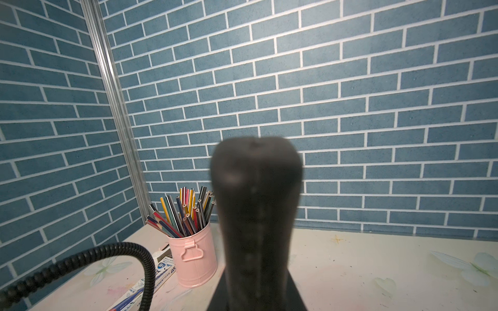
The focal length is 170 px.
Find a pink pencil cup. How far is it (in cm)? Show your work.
Pixel: (192, 249)
Endpoints: (174, 261), (214, 252)
Apparent size = √((214 − 174)² + (261 − 252)²) = 41 px
True size ≈ 8.5 cm
Distance from the camera = focal length × true size ÷ apparent size = 170 × 8.5 ÷ 41 = 35.2 cm
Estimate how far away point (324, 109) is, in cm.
46.6
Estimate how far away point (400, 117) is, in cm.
42.4
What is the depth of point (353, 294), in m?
0.330
